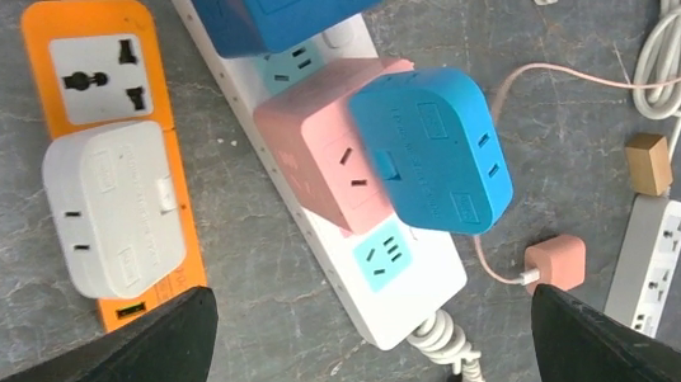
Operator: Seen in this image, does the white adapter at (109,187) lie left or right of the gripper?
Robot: left
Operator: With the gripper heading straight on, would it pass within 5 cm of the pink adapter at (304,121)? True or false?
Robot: true
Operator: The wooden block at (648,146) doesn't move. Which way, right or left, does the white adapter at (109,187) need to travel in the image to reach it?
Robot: right
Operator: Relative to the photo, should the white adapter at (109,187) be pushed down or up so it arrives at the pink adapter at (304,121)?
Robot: up
